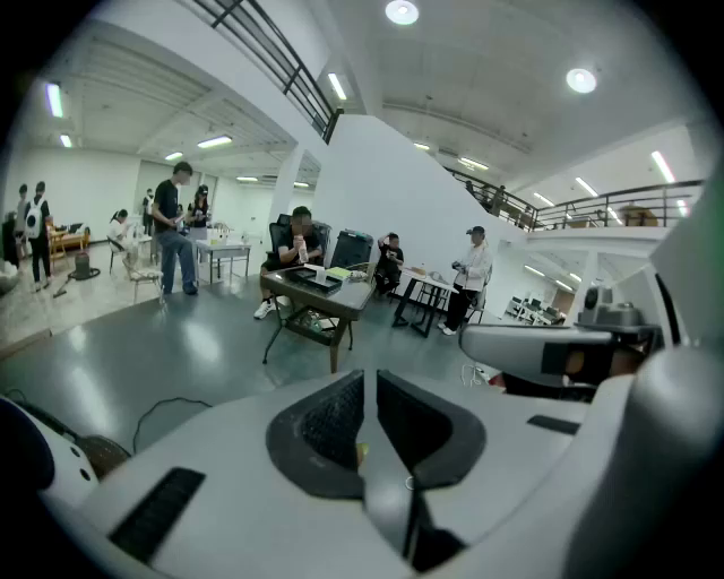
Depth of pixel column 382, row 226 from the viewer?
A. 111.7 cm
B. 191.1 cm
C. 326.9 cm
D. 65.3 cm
C
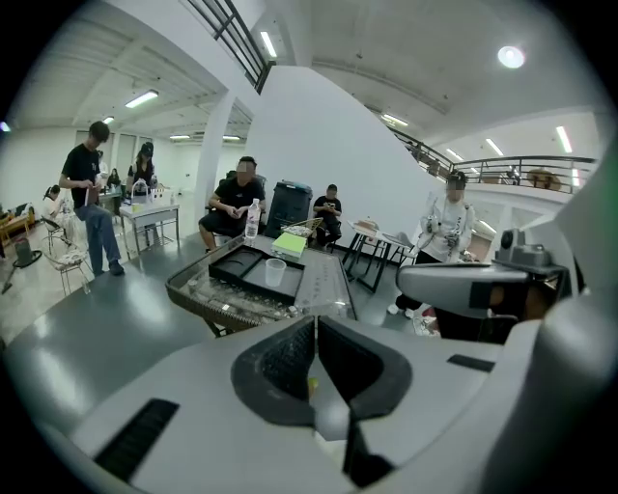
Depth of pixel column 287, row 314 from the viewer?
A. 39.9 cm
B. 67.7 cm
A
